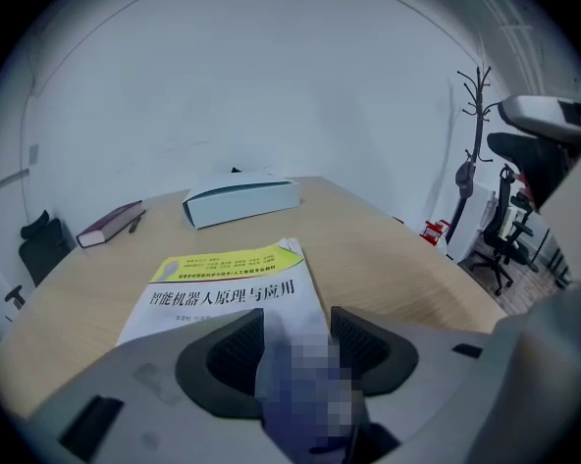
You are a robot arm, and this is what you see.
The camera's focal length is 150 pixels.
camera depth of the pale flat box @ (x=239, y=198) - 283 mm
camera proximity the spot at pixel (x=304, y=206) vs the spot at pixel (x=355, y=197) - the spot at pixel (x=304, y=206)
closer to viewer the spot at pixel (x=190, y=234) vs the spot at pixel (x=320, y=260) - the spot at pixel (x=320, y=260)
